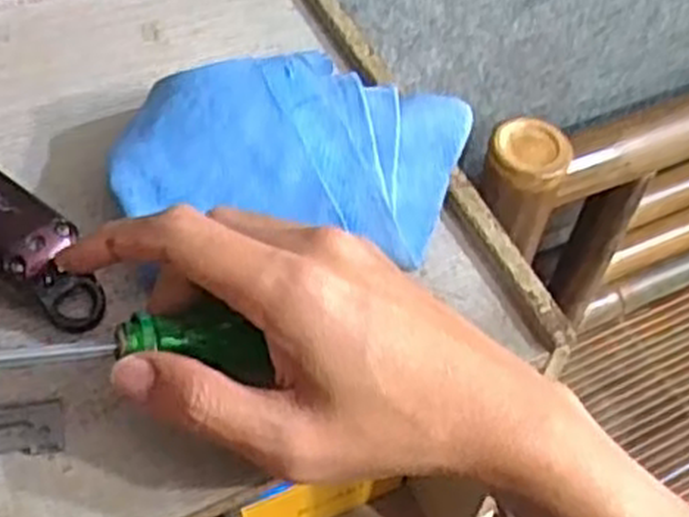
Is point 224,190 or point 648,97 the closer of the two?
point 224,190

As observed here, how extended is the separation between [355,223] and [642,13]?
20.54 inches

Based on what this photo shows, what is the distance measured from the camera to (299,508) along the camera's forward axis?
58.4cm

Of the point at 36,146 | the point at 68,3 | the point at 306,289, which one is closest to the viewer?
the point at 306,289

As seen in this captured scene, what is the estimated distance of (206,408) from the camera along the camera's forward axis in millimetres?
307

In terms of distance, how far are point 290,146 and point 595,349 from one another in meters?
0.757

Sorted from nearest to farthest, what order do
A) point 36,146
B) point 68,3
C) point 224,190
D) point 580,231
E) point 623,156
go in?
point 224,190
point 36,146
point 68,3
point 623,156
point 580,231

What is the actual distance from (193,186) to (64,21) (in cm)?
15.9

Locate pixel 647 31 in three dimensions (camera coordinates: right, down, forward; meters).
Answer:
(0.272, -0.204, 0.817)

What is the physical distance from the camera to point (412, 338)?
317 millimetres

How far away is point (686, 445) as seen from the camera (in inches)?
39.81

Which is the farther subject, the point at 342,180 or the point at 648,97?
the point at 648,97

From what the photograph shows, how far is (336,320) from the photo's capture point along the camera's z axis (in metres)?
0.304

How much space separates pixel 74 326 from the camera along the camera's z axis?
37.8 cm

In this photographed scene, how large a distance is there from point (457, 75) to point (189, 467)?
49.2 centimetres

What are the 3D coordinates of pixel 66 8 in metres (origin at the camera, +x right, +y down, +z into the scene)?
(-0.145, -0.131, 0.489)

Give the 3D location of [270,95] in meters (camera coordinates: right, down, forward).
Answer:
(-0.031, -0.069, 0.389)

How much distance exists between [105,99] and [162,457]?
19.0 centimetres

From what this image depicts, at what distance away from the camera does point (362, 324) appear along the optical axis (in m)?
0.308

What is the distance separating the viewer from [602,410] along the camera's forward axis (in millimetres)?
1037

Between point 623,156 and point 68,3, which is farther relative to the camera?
point 623,156

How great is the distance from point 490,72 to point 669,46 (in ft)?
0.663

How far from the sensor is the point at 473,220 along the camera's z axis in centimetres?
41.5
